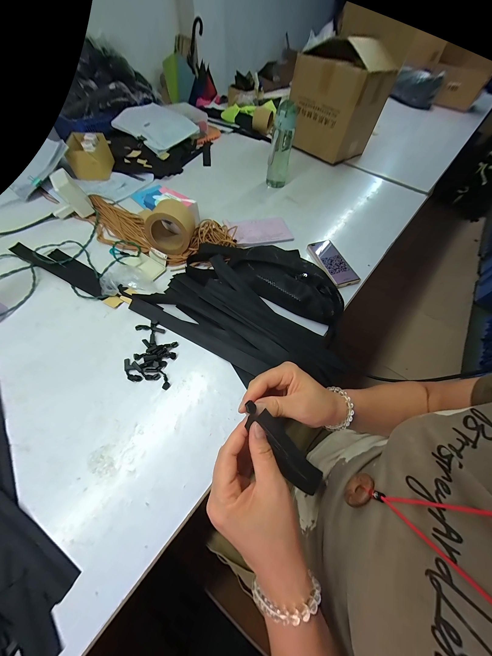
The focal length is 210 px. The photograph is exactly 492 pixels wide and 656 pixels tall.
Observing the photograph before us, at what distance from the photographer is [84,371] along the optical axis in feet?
1.289

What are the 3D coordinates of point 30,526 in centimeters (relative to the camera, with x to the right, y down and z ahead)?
(-29.0, 26.7, 27.9)

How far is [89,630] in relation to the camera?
0.786ft

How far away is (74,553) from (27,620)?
0.059 m

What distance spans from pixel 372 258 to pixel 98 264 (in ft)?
3.864

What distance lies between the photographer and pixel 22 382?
37.2cm

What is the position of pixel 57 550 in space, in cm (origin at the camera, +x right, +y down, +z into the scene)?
(-24.6, 29.0, 27.1)

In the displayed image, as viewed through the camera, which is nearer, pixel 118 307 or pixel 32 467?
pixel 32 467

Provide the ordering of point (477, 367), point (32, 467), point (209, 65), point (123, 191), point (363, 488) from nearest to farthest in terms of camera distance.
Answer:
point (363, 488) < point (32, 467) < point (123, 191) < point (477, 367) < point (209, 65)

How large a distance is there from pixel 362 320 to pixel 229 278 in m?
1.754

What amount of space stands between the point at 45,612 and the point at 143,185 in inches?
37.61

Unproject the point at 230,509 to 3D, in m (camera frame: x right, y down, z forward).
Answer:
(-0.013, 0.153, 0.176)

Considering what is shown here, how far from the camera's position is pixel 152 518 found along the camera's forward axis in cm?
29.3

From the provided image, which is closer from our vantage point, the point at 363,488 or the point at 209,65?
the point at 363,488

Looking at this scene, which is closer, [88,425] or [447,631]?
[447,631]

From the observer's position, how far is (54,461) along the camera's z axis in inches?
12.53

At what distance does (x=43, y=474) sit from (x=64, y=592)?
0.466 ft

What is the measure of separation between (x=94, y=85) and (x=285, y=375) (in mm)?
2225

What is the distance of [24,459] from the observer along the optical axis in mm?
317

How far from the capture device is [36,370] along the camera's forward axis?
1.261 ft

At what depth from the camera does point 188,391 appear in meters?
0.383

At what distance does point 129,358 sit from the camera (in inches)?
15.90

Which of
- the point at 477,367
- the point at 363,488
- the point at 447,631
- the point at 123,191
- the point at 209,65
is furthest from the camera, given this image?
the point at 209,65
